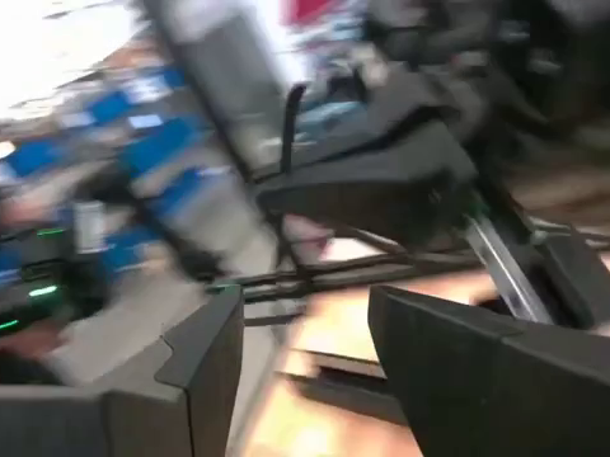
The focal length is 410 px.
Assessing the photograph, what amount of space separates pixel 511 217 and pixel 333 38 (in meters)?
2.501

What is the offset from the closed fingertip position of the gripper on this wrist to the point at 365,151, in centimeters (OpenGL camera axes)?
(2.4, 5.1, -6.2)

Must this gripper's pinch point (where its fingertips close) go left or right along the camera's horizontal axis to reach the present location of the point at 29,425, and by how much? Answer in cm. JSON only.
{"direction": "left", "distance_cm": 2.4}

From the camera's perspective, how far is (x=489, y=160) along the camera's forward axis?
0.559 feet

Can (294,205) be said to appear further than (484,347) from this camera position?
Yes

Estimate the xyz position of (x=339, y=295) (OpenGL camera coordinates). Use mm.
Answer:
(62, -123, -767)

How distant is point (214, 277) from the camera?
2.882ft

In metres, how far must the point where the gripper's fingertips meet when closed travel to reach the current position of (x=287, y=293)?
0.729

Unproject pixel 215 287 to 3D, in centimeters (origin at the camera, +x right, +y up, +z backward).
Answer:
(-19.8, -13.0, -89.0)

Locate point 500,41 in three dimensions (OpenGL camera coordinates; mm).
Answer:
(78, 76, -173)

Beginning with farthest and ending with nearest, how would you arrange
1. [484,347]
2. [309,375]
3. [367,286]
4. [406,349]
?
1. [367,286]
2. [309,375]
3. [406,349]
4. [484,347]

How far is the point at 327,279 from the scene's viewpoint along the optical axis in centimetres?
79.7

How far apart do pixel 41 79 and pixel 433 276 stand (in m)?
3.502

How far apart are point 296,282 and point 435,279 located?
277 mm

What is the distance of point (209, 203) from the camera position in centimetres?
399.6

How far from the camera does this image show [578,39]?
0.135m

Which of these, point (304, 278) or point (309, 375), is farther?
point (304, 278)

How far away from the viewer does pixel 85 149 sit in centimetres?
325.4

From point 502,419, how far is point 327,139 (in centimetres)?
13.0

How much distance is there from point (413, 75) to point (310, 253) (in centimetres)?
61.7

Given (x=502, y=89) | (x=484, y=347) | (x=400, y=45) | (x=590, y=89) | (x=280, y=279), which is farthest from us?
(x=280, y=279)

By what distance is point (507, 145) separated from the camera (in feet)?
0.558

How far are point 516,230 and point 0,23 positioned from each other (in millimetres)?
3914

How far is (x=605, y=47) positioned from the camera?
0.435ft

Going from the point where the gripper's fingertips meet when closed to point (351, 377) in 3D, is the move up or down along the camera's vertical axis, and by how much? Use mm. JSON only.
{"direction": "down", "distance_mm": 189}

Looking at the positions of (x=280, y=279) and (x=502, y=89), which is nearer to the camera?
(x=502, y=89)

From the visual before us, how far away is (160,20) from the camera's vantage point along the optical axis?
1.929 feet
